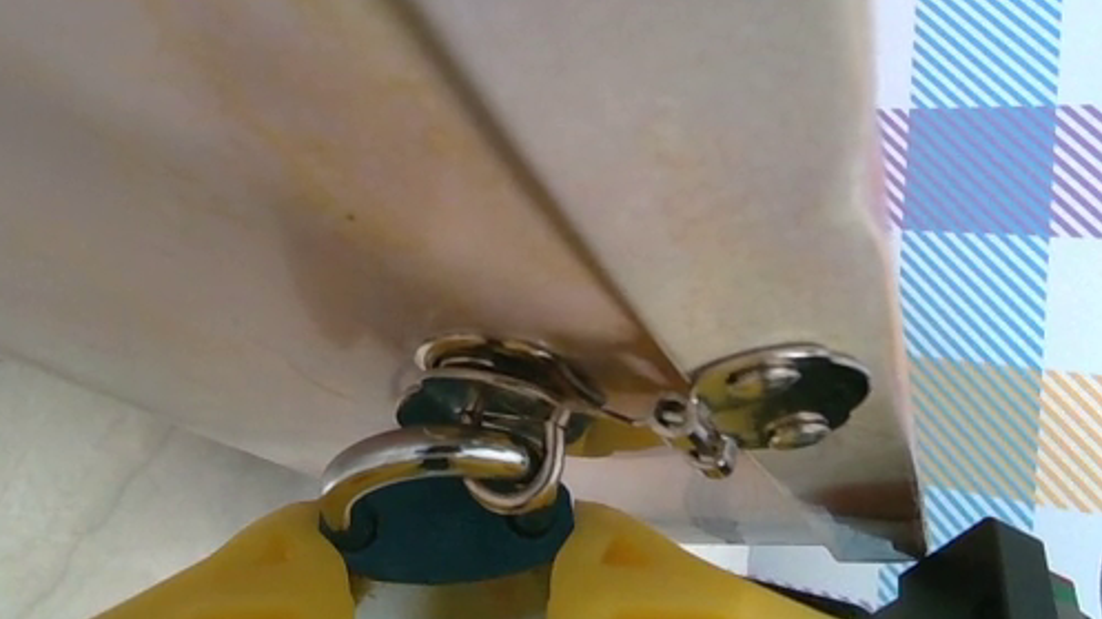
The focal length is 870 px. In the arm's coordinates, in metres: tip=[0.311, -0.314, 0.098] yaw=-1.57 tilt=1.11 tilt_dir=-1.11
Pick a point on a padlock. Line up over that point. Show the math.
Padlock: pixel (449, 529)
Going straight down, the gripper lands at: (7, 462)
Error right in the picture ~ -0.008 m (as if seen from straight overhead; perspective puts the point's pixel right of the landing spot)
Error up in the picture ~ 0.008 m (as if seen from straight overhead; perspective puts the point's pixel below the landing spot)
Picture right, in the arm's axes = (cos(yaw), sin(yaw)) = (cos(-1.57), sin(-1.57)) = (0.001, -1.000)
Picture up, in the arm's axes = (-sin(yaw), cos(yaw)) = (1.000, 0.001)
Move = error right * picture right + error up * picture up = -0.008 * (0.001, -1.000) + 0.008 * (1.000, 0.001) = (0.008, 0.008) m
Goal = tip + move = (0.311, -0.314) + (0.008, 0.008) = (0.319, -0.306) m
Length of the move = sqrt(0.008**2 + 0.008**2) = 0.011 m
Already lined up (within 0.02 m)? 0.011 < 0.02, so yes
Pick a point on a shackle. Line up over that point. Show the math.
Shackle: pixel (417, 462)
Going straight down, the gripper lands at: (7, 462)
Error right in the picture ~ -0.017 m (as if seen from straight overhead; perspective puts the point's pixel right of the landing spot)
Error up in the picture ~ 0.017 m
Picture right, in the arm's axes = (cos(yaw), sin(yaw)) = (cos(-1.57), sin(-1.57)) = (0.001, -1.000)
Picture up, in the arm's axes = (-sin(yaw), cos(yaw)) = (1.000, 0.001)
Move = error right * picture right + error up * picture up = -0.017 * (0.001, -1.000) + 0.017 * (1.000, 0.001) = (0.017, 0.017) m
Goal = tip + move = (0.311, -0.314) + (0.017, 0.017) = (0.328, -0.297) m
Length of the move = sqrt(0.017**2 + 0.017**2) = 0.024 m
Already lined up (within 0.02 m)? 0.024 >= 0.02, so no
